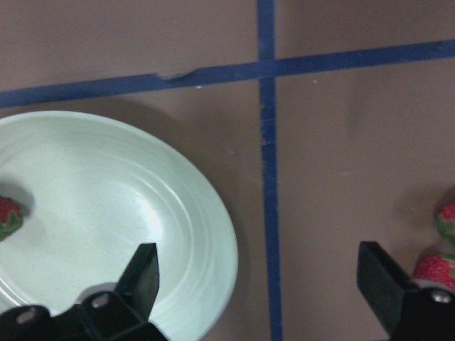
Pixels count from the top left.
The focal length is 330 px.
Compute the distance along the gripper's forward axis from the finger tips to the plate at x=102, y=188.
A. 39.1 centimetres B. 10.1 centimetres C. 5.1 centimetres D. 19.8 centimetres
C.
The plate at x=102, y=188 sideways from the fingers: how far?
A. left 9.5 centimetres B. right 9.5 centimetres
A.
